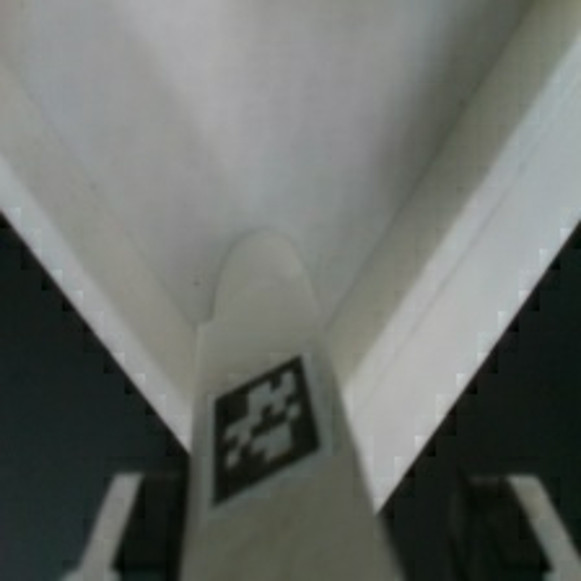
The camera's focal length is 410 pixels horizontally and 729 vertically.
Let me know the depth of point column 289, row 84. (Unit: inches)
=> 4.9 inches
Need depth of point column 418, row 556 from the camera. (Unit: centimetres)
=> 17.3 centimetres
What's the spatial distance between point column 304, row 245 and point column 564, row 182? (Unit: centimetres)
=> 7.5 centimetres
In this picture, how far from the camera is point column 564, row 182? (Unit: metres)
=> 0.113 metres
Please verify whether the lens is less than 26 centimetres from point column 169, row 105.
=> yes
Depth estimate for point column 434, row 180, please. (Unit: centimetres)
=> 12.9 centimetres
